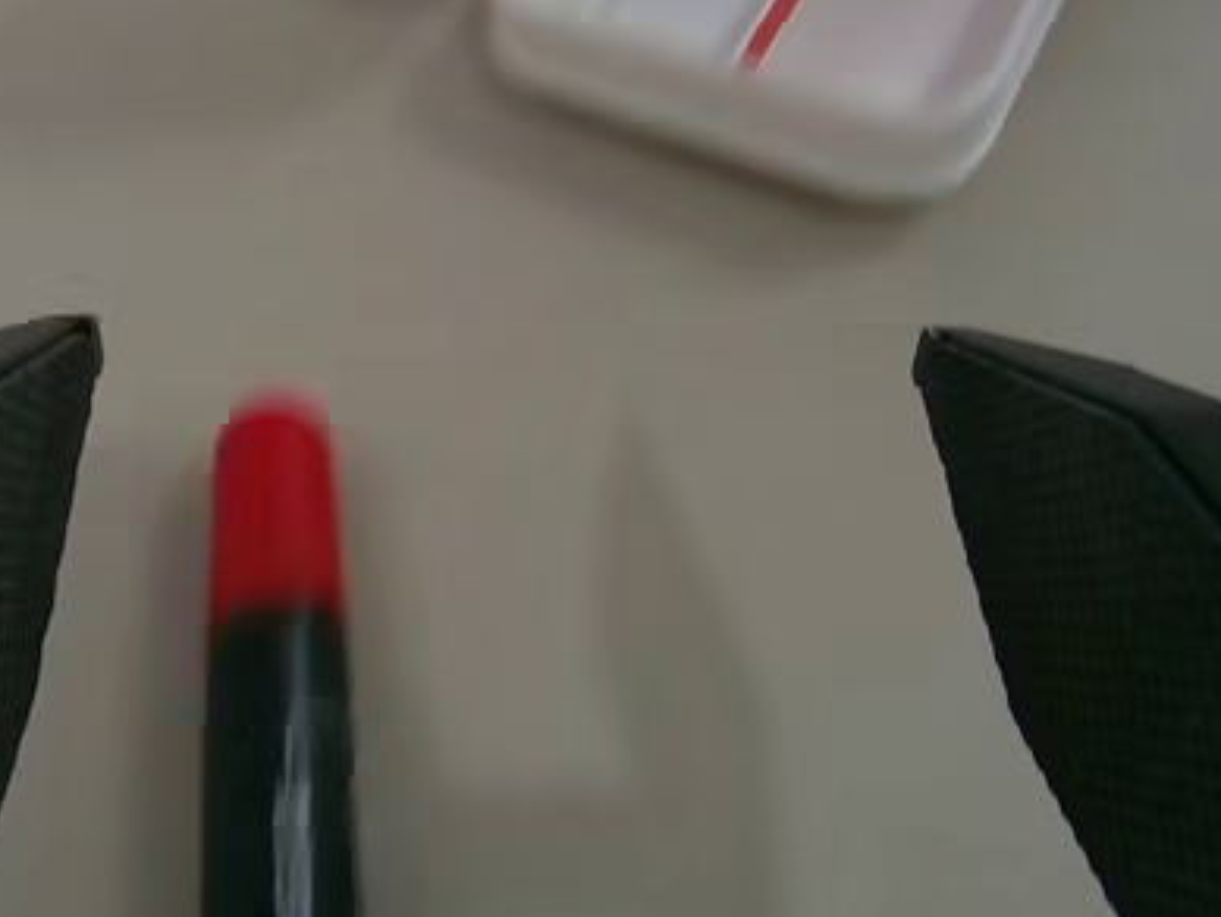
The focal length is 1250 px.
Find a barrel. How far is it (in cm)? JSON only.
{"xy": [274, 748], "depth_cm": 14.6}
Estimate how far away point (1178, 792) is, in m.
0.069
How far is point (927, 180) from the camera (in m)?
0.199
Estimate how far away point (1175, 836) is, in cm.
6.9
